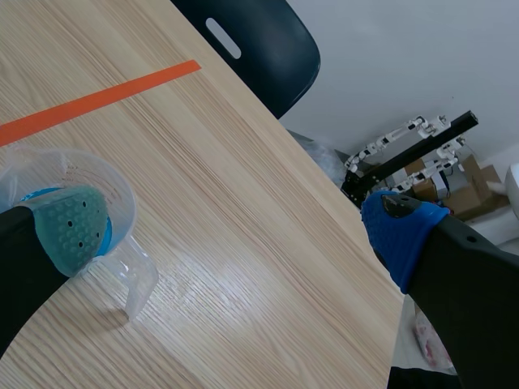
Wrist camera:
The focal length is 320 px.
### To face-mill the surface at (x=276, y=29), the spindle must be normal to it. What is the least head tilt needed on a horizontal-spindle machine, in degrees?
33

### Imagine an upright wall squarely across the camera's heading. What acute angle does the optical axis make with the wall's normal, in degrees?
45

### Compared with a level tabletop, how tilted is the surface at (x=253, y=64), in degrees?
77

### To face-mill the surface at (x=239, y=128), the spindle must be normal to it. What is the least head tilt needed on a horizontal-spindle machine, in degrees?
90

